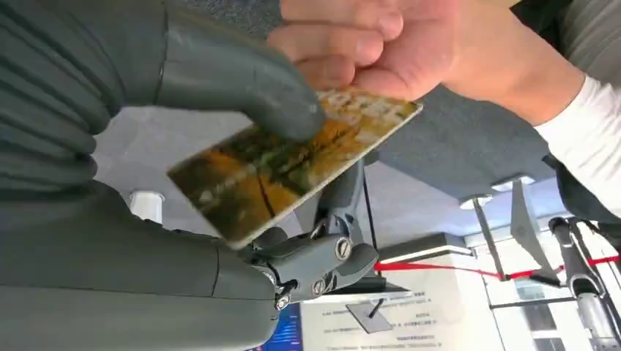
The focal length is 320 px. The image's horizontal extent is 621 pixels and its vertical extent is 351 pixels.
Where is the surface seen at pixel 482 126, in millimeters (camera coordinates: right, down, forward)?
(1185, -355, 2171)

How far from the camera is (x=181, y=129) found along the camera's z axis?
186.3 centimetres

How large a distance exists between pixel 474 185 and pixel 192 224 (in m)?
3.02

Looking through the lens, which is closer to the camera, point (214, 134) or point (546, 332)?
point (214, 134)

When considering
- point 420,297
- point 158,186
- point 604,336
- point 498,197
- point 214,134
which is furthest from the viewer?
point 420,297

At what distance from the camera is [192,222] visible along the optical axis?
11.256 ft

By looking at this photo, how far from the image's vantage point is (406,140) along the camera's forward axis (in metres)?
2.27

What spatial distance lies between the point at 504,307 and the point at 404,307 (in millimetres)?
1510

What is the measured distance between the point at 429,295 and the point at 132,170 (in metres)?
4.39

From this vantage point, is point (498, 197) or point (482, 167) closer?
point (482, 167)

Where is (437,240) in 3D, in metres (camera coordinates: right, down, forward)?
(2.038, 1.023, 5.084)

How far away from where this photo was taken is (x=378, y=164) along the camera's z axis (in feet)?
8.45

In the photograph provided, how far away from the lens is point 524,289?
4772mm

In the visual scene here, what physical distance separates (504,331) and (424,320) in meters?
1.22

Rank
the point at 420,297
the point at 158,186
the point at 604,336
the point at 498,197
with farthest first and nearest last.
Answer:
the point at 420,297 > the point at 498,197 > the point at 158,186 > the point at 604,336

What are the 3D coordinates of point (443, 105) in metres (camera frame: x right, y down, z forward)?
(0.802, -0.436, 1.911)

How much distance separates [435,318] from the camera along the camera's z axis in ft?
15.19

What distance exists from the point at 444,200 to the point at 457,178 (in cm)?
64.7

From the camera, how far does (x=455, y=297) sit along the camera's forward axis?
4559mm

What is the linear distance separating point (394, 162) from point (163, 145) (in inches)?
67.16

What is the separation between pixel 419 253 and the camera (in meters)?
5.19

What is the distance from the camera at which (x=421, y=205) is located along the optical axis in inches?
145.35
